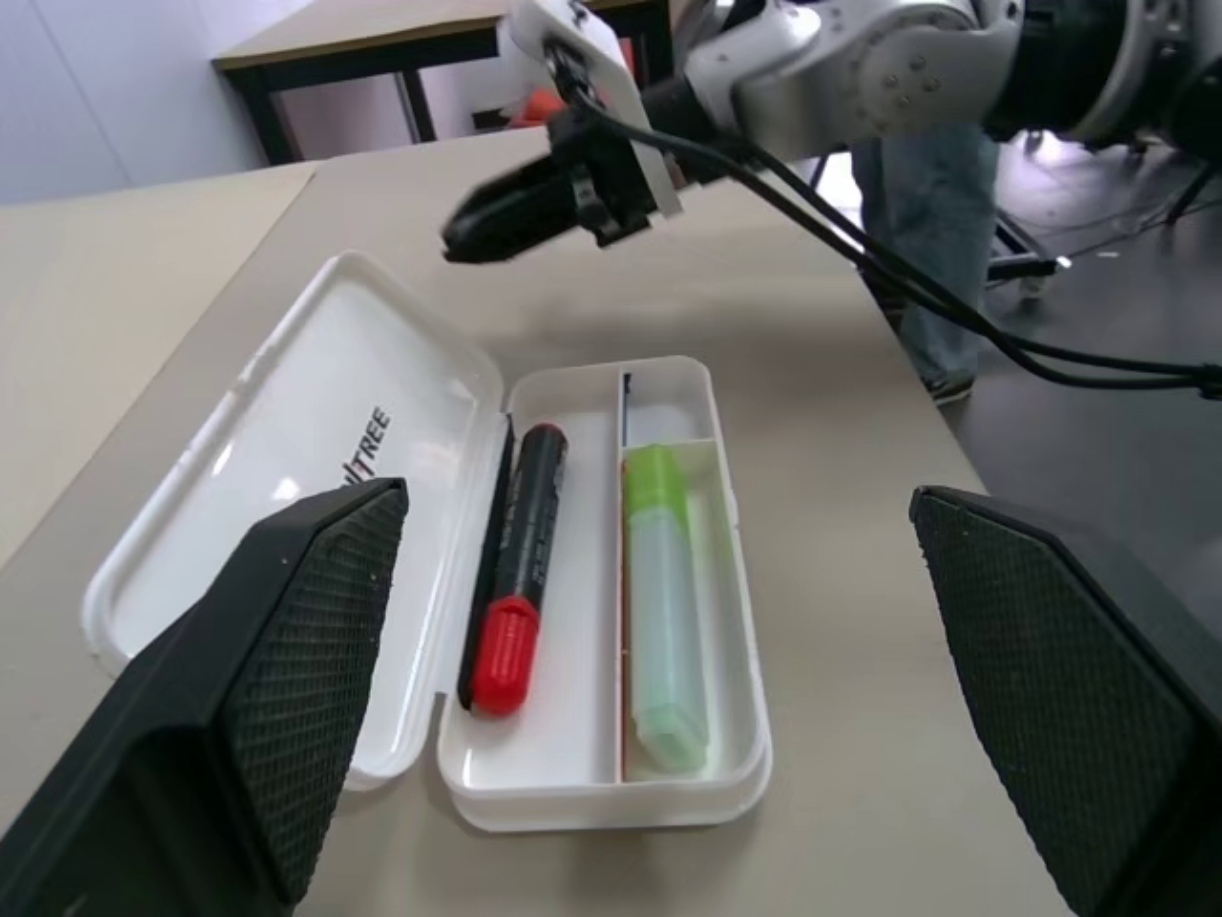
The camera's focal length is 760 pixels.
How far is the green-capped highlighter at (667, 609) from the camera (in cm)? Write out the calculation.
Actual size ~ 2.1 cm
Edges: (628, 611), (697, 609)
Size in the image = sqrt((697 - 628)**2 + (611 - 609)**2) = 69 px
Distance from the camera = focal length * actual size / size in the image = 760 * 2.1 / 69 = 23.1 cm
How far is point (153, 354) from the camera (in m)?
0.454
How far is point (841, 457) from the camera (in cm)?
28.7
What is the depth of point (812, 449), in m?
0.293
